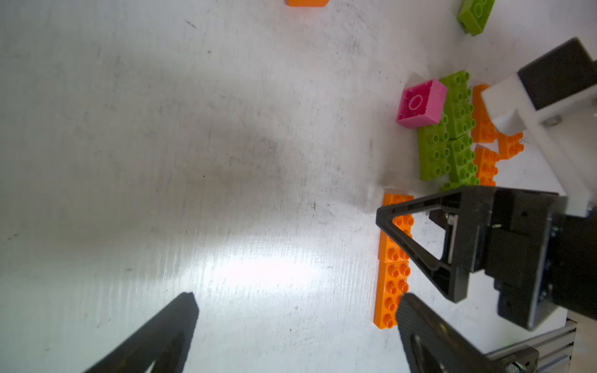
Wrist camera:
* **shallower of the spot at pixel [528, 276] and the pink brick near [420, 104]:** spot at pixel [528, 276]
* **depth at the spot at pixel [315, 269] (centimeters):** 18.2
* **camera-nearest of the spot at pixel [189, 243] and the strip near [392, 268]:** spot at pixel [189, 243]
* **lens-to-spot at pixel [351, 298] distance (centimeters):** 20.0
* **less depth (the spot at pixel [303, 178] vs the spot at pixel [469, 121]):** spot at pixel [303, 178]
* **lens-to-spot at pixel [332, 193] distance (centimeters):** 18.3
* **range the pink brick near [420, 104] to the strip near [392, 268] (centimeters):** 14.5
